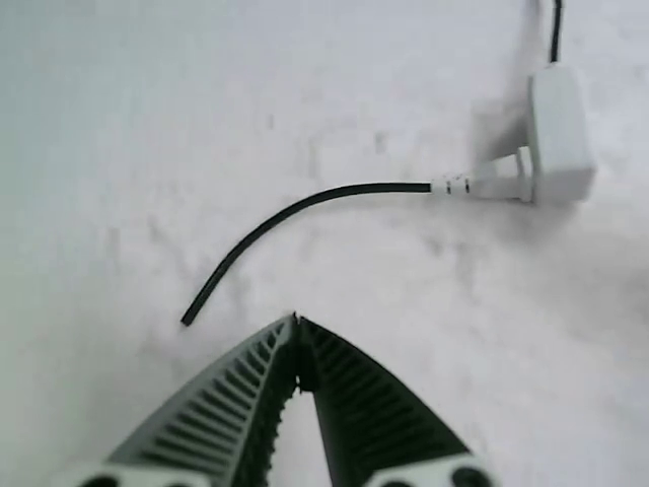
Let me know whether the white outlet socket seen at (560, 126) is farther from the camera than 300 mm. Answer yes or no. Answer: no
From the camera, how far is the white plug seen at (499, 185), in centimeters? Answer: 16.8 cm
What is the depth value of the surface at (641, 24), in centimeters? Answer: 18.3 cm
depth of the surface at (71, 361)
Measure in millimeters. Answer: 178 mm
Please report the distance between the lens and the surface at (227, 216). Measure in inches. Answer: 7.4 in
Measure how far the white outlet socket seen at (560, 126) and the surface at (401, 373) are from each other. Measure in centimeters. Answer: 10.0 cm
